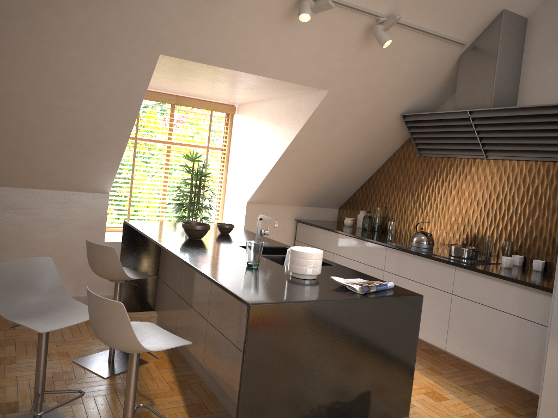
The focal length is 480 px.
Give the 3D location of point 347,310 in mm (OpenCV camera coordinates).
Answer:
(319, 566, 2238)

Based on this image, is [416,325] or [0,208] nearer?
[416,325]

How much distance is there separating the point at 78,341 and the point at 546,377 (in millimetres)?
3226

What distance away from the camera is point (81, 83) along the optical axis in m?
3.43

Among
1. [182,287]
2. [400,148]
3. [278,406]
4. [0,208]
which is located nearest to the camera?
[278,406]

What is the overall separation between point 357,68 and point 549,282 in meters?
2.11

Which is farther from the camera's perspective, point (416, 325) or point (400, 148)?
point (400, 148)

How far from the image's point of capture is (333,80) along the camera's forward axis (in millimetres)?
4009

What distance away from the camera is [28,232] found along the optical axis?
14.0 ft

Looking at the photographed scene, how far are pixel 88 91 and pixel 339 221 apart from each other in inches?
133

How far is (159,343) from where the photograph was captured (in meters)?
2.23

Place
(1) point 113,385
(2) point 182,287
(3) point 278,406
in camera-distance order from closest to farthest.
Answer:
(3) point 278,406
(1) point 113,385
(2) point 182,287

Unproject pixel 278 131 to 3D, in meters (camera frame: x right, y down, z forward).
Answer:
(0.00, -0.57, 4.80)

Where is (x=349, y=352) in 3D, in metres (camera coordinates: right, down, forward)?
(0.33, 0.77, 2.26)

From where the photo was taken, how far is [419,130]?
4.54 meters

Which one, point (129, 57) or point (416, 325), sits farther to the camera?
point (129, 57)

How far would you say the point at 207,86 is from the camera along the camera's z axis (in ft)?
15.0

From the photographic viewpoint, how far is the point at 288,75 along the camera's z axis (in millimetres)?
3841

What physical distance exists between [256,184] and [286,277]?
2667 millimetres

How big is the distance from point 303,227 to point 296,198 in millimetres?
343

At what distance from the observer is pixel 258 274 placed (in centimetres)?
254

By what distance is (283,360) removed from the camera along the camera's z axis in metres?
2.09

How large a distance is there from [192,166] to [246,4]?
230 centimetres
